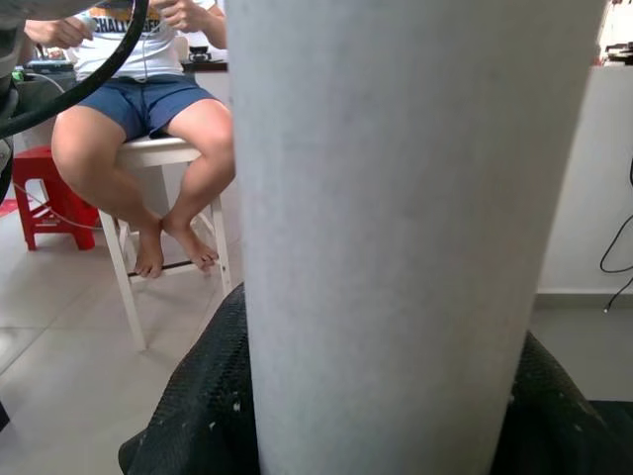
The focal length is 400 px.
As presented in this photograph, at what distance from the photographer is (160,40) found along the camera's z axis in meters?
1.024

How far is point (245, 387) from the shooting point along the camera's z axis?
0.061m

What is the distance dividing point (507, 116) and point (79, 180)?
42.05 inches

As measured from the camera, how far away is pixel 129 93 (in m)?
1.024

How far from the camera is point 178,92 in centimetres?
105.0

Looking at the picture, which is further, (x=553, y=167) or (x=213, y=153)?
(x=213, y=153)

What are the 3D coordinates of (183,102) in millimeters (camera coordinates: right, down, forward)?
(-348, -347, 1040)

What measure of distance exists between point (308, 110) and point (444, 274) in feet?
0.089

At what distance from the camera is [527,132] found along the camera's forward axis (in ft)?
0.153

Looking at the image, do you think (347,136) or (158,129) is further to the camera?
(158,129)

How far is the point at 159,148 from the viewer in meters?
1.053

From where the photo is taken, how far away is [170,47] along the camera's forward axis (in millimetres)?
1062

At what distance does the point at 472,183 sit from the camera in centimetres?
4.8

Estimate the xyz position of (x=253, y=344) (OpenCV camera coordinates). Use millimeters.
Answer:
(-10, 17, 61)

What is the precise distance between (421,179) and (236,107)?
0.087 ft

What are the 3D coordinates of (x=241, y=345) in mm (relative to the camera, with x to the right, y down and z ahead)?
(-12, 18, 64)

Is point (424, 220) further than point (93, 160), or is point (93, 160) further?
point (93, 160)

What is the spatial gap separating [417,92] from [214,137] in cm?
103.7

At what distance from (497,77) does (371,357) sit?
3.9 cm

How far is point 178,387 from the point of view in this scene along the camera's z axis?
0.201ft
